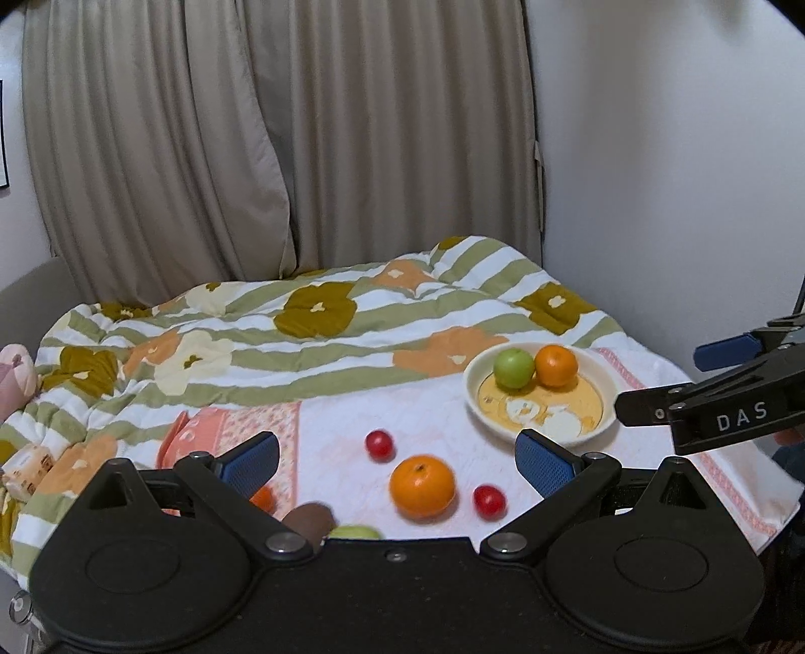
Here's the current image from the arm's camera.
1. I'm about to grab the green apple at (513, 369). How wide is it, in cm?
5.4 centimetres.
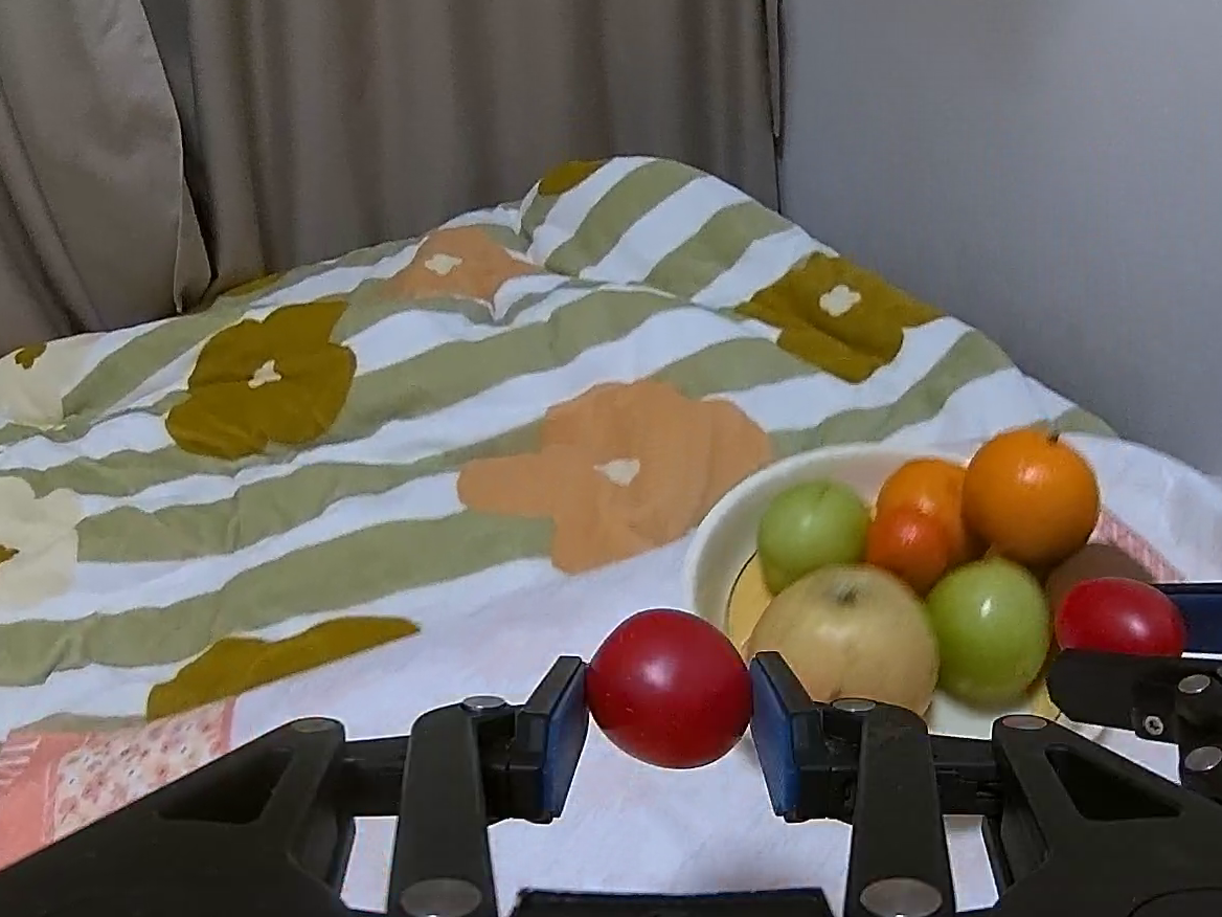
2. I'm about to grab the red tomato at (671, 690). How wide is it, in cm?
3.2 centimetres.
